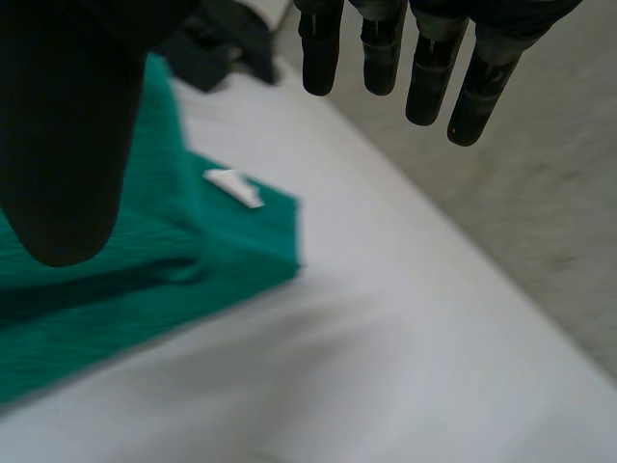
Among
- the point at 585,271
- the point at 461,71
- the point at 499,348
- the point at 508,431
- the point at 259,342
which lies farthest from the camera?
the point at 461,71

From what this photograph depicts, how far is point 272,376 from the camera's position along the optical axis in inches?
8.61

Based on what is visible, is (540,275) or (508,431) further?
(540,275)

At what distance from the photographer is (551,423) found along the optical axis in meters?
0.337

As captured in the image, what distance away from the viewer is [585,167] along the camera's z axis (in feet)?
1.682

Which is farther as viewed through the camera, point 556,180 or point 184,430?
point 556,180

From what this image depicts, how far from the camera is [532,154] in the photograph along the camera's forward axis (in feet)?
1.825

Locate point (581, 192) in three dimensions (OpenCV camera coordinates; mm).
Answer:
(380, -49, 517)

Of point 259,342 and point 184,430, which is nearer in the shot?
point 184,430

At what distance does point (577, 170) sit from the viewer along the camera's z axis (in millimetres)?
519

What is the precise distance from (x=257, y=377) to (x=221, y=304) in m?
0.051

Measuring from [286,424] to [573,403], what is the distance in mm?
350

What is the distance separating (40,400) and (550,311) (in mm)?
608

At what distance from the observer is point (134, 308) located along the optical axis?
19.7 centimetres

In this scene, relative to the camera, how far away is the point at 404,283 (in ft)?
1.263

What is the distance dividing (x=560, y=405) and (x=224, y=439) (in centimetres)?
35.5

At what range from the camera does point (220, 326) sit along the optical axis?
8.91 inches

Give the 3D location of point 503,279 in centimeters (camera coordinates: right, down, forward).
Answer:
(30.1, 7.7, 57.3)

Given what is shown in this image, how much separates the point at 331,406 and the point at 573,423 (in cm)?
28.5

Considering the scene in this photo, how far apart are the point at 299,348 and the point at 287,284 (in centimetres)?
5.6

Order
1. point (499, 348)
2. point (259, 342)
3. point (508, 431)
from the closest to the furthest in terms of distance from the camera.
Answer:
point (259, 342), point (508, 431), point (499, 348)

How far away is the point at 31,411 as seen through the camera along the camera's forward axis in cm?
14.8

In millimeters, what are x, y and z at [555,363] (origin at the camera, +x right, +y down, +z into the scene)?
(295, 158, 442)
